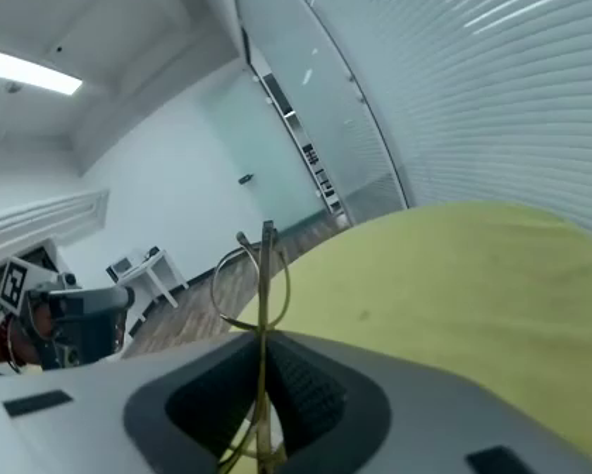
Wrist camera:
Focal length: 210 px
Along the camera's viewing axis, the spot at pixel (x=158, y=236) is 2.71 meters out.
Relative to the spot at pixel (x=358, y=161), the spot at pixel (x=255, y=186) is further back by 1.56 meters.
In this image, the depth of the spot at pixel (x=117, y=96) is roughly 2.01 meters.
Of the spot at pixel (x=226, y=61) and the spot at pixel (x=353, y=253), the one sitting further away is the spot at pixel (x=226, y=61).
